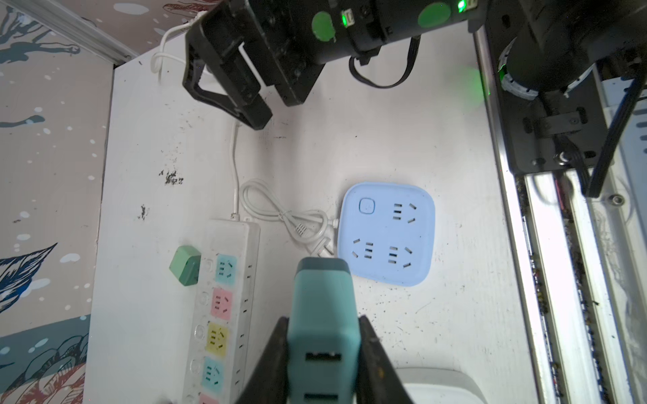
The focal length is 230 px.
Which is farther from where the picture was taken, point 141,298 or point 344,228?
point 141,298

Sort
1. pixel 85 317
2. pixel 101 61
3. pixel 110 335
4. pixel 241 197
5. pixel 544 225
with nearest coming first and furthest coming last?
pixel 544 225
pixel 241 197
pixel 110 335
pixel 85 317
pixel 101 61

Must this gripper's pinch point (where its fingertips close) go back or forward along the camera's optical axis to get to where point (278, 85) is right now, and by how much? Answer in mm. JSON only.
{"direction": "forward", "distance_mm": 59}

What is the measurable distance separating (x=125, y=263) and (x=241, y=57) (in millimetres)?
480

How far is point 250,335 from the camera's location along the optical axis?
0.314 metres

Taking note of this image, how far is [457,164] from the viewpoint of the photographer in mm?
249

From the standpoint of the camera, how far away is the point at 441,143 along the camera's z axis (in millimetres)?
258

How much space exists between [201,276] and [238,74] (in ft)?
0.917

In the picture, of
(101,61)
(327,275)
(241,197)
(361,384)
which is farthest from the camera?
(101,61)

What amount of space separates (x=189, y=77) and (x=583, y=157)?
1.114ft

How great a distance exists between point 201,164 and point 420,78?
0.358 m

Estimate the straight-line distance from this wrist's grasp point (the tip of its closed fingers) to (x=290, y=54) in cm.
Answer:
15.0

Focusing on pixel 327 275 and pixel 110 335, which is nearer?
pixel 327 275

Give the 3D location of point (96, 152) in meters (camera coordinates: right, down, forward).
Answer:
(-0.522, -0.096, 0.525)

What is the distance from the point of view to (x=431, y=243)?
0.225 meters

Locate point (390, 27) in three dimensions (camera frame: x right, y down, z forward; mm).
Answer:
(38, -89, 127)

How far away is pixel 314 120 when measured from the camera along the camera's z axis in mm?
321

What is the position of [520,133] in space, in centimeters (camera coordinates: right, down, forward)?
(19.5, -5.8, 22.3)

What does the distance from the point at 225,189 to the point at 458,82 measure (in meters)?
0.347

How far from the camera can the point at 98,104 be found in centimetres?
53.6

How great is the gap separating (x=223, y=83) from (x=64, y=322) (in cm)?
62.5

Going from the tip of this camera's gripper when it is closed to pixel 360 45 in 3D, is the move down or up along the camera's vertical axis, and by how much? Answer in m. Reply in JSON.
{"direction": "up", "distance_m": 0.138}

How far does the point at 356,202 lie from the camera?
254 millimetres

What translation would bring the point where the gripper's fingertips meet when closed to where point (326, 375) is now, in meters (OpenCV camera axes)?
(0.002, 0.006, -0.017)

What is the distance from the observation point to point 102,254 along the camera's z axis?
0.465 metres

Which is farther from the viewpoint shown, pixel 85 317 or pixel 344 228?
pixel 85 317

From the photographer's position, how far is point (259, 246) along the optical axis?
1.074 feet
